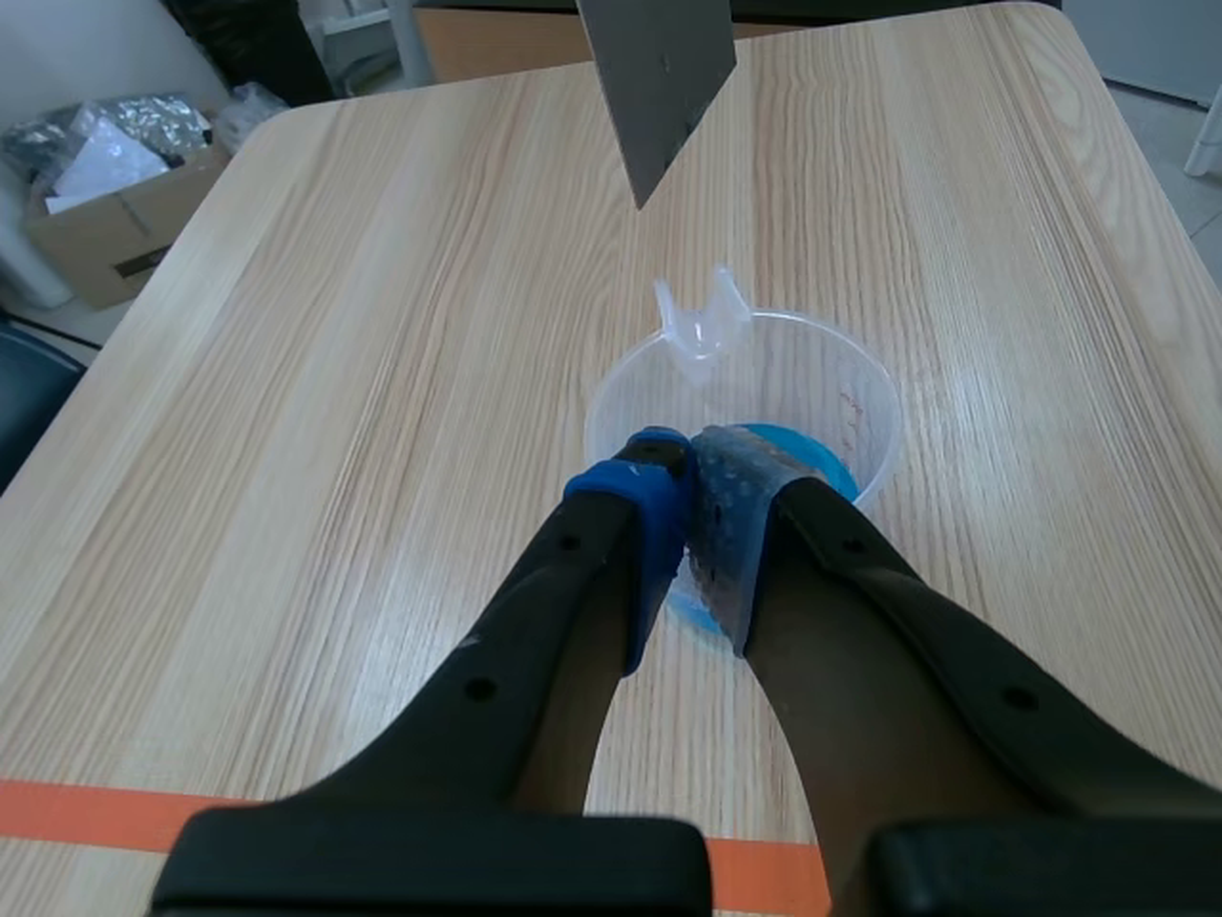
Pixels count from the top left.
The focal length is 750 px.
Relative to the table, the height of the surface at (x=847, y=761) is 17 cm.
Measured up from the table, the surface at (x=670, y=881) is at 21 cm.
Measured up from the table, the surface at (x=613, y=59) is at 20 cm.
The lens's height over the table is 26 cm.
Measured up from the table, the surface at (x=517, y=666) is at 19 cm.
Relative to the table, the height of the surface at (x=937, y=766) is 18 cm.
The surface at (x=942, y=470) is 0 cm above the table.
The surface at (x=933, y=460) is 0 cm above the table.
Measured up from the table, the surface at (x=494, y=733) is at 20 cm.
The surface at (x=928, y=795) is 18 cm above the table.
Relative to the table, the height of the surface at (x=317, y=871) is 21 cm.
